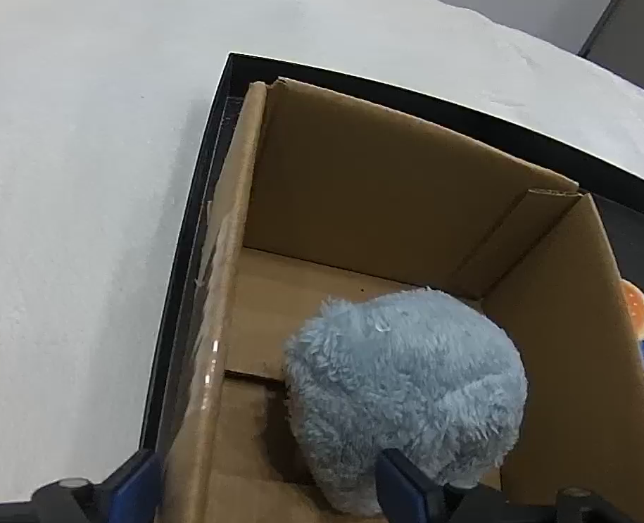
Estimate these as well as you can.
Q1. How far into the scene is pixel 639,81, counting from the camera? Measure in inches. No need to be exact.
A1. 51 inches

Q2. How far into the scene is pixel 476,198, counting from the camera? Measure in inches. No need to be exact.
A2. 9 inches

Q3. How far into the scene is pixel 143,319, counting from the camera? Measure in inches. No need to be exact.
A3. 9 inches

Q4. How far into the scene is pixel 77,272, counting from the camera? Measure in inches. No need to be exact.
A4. 9 inches

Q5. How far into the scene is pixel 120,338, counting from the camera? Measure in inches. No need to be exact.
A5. 8 inches

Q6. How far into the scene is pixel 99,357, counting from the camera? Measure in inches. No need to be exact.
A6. 8 inches

